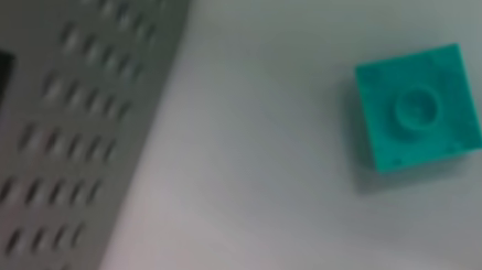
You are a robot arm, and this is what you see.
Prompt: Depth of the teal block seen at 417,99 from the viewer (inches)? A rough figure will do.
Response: 8

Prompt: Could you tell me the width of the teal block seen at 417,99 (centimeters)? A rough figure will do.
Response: 3

